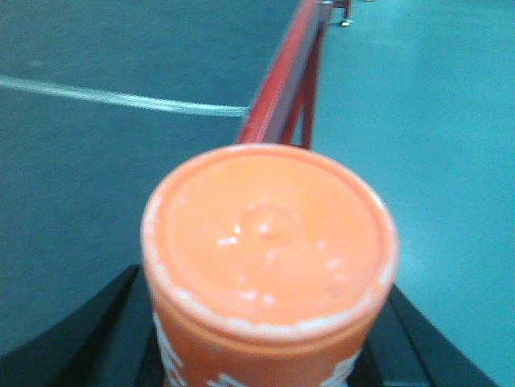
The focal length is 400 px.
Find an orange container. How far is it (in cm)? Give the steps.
Position in the image: (269, 242)
Edges: (144, 265), (396, 265)
Span in the image = 396 - 144 = 252 px
Physical span ≈ 5.0 cm
Depth = focal length * physical span / span in the image = 400 * 5.0 / 252 = 7.9 cm
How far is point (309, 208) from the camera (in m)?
0.09
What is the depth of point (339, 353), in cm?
7.5
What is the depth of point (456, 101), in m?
2.20
